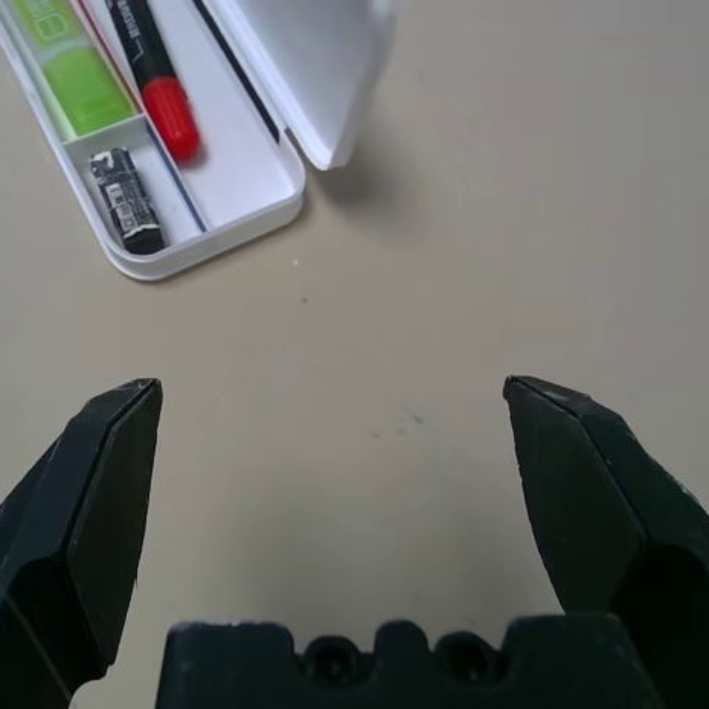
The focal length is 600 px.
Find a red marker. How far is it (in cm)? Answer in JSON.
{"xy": [163, 95], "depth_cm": 24.8}
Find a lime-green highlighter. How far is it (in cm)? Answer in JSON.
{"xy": [92, 99], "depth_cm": 24.8}
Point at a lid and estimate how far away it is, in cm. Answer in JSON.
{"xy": [319, 52], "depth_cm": 22.9}
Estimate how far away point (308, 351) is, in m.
0.238
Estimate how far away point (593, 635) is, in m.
0.060
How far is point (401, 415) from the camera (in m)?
0.234
